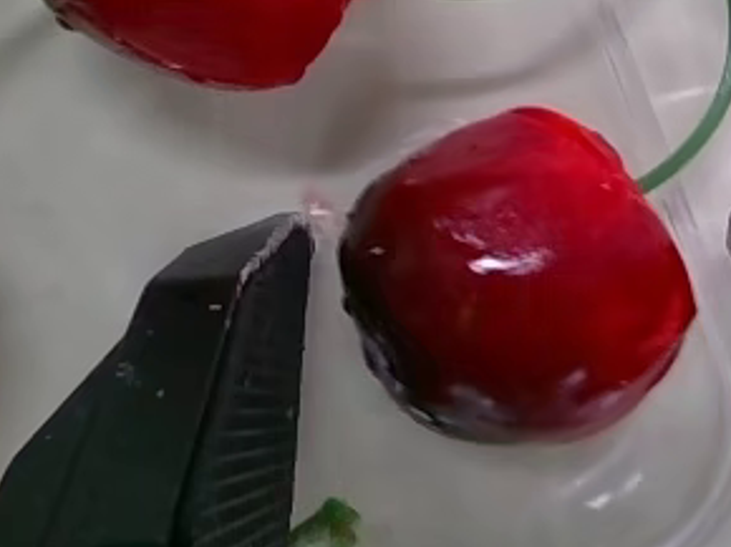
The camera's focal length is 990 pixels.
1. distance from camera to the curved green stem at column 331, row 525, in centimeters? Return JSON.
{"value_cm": 10.1}
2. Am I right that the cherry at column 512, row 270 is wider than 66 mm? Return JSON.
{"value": false}
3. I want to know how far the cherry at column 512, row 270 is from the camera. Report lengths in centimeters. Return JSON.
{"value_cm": 8.5}
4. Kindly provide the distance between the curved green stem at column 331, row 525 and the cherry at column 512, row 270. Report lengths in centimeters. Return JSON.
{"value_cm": 3.7}
